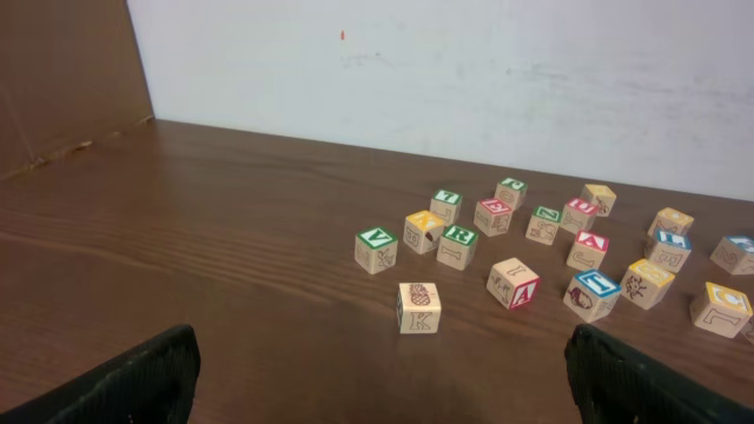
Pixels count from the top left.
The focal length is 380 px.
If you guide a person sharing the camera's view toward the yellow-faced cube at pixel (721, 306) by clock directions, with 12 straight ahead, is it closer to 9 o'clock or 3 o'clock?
3 o'clock
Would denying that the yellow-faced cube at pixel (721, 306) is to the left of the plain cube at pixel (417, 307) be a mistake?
no
